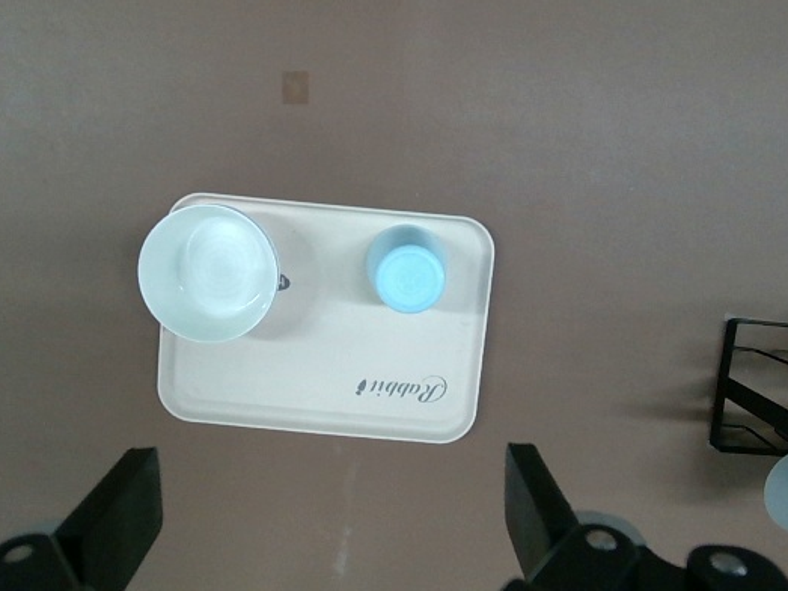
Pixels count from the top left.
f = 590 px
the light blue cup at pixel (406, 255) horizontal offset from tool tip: 3.6 cm right
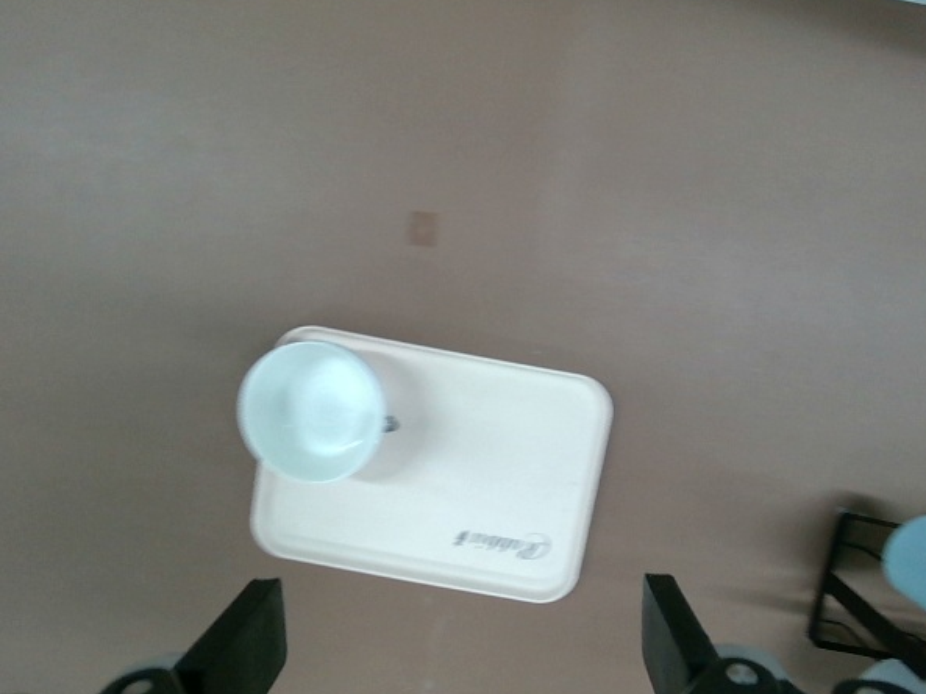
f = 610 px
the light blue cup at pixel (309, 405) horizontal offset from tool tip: 16.4 cm left
